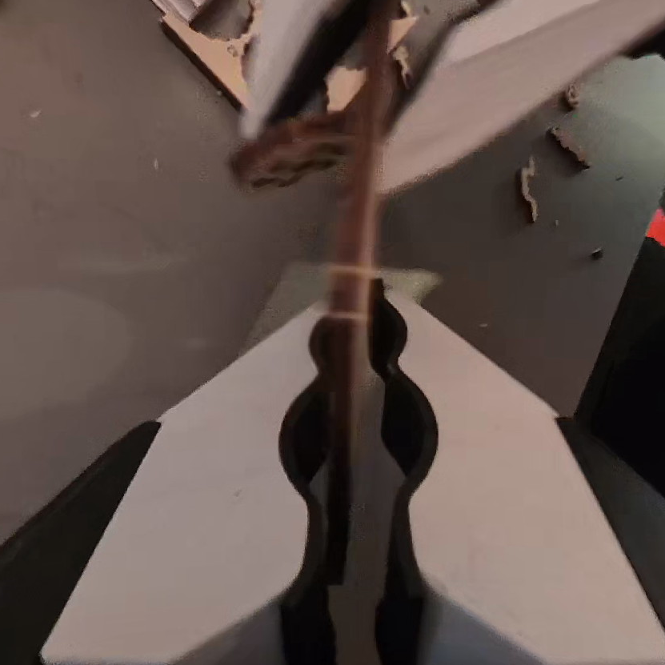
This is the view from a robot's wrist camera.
Is the gap between the camera and the spot at x=502, y=351 smaller than 20 inches?
A) Yes B) No
Answer: A)
Which object, the spot at x=305, y=551 or the spot at x=253, y=418, has more distance to the camera?
A) the spot at x=305, y=551 B) the spot at x=253, y=418
Answer: B)
If I'm looking through this camera, how far away is the spot at x=422, y=366?
A) 4.1 inches B) 7.3 inches
Answer: A)
For this photo, is the spot at x=2, y=104 or the spot at x=172, y=116 closer to the camera?
A) the spot at x=172, y=116 B) the spot at x=2, y=104
Answer: B)
Depth to the spot at x=368, y=83, please.
A) 5.4 inches B) 3.8 inches
Answer: B)
